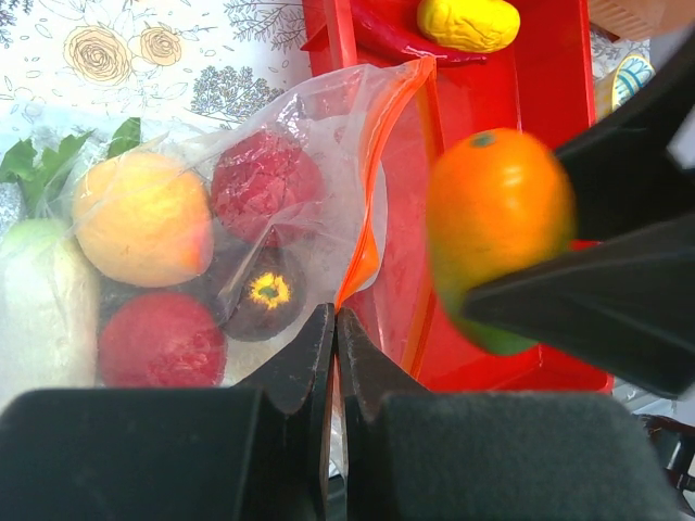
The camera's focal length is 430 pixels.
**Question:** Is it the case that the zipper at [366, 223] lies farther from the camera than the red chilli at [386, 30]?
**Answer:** No

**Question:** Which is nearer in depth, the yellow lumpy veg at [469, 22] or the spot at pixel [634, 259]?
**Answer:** The spot at pixel [634, 259]

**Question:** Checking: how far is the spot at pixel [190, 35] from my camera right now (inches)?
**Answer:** About 11.8 in

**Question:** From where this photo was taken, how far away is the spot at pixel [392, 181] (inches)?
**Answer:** About 15.0 in

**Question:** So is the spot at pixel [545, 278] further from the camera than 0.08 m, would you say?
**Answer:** Yes

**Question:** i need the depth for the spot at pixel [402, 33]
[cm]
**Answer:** About 36.1 cm

